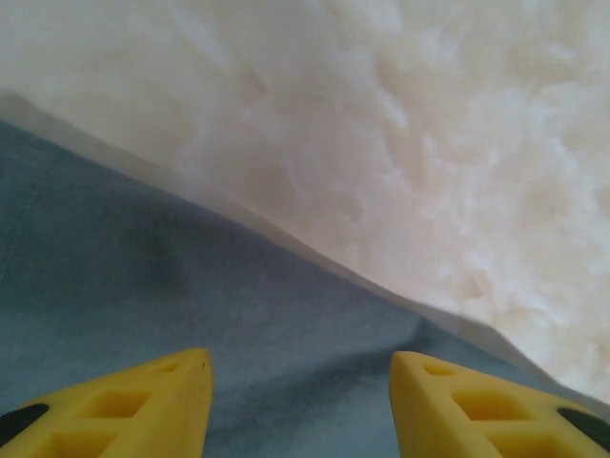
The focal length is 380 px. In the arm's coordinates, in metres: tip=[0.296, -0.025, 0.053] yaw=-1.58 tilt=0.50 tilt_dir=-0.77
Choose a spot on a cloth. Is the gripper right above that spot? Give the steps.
Cloth: at (121, 276)
Going straight down, the gripper lands at: (261, 320)
Gap right in the picture ≈ -0.044 m
Gap up in the picture ≈ 0.019 m
Picture right, in the arm's axes = (cos(yaw), sin(yaw)) = (cos(-1.58), sin(-1.58)) = (-0.009, -1.000)
Picture up, in the arm's axes = (-sin(yaw), cos(yaw)) = (1.000, -0.009)
Move = gap right × picture right + gap up × picture up = -0.044 × (-0.009, -1.000) + 0.019 × (1.000, -0.009) = (0.019, 0.044) m
Target = tip + move = (0.296, -0.025) + (0.019, 0.044) = (0.315, 0.019) m
Length of the move = √(0.019² + 0.044²) = 0.048 m
Lined up (within 0.02 m)? 0.048 ≥ 0.02, so no
